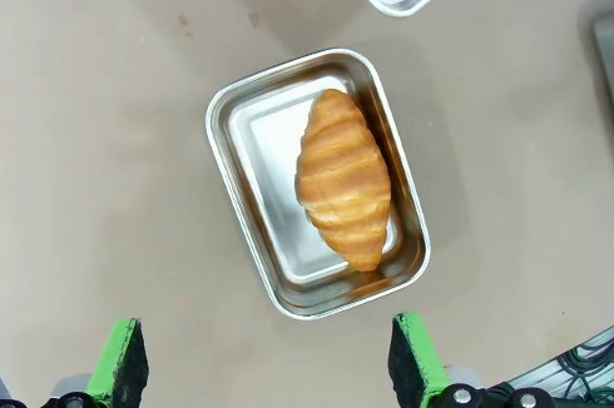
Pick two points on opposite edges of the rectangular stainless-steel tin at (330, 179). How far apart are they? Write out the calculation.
Actual span ≈ 13.1 cm
Edge pixels: (236, 213), (404, 154)
Apparent span = √((404 - 236)² + (213 - 154)²) = 178 px
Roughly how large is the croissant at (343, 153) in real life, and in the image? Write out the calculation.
Actual span ≈ 12.8 cm
Edge pixels: (343, 93), (343, 258)
Apparent span = 258 - 93 = 165 px
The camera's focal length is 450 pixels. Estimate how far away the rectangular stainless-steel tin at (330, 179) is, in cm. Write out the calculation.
Distance from the camera = focal length × actual span / apparent span = 450 × 13.1 / 178 = 33.1 cm
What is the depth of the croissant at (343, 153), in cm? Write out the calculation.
Distance from the camera = focal length × actual span / apparent span = 450 × 12.8 / 165 = 34.9 cm
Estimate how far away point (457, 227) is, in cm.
37.2
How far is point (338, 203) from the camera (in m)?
0.325
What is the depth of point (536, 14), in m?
0.333
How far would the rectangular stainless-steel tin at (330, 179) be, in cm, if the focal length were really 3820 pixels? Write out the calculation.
Distance from the camera = focal length × actual span / apparent span = 3820 × 13.1 / 178 = 281.1 cm
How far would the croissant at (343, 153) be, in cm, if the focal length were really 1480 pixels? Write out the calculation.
Distance from the camera = focal length × actual span / apparent span = 1480 × 12.8 / 165 = 114.8 cm
